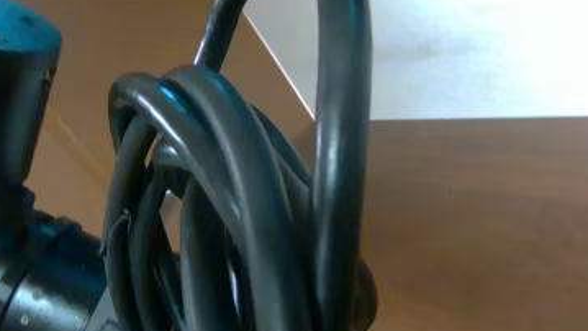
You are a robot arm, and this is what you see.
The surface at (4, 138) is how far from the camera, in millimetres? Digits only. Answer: 176
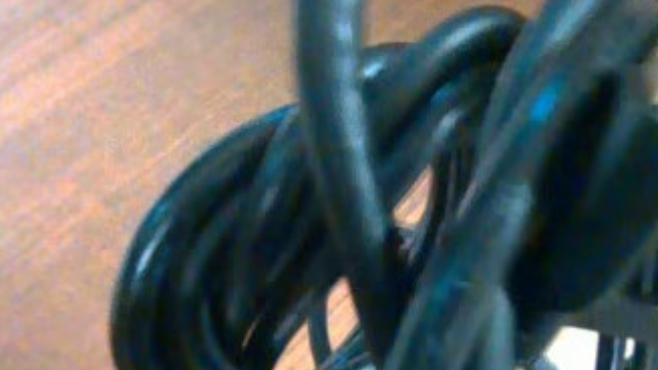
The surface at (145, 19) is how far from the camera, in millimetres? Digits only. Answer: 588
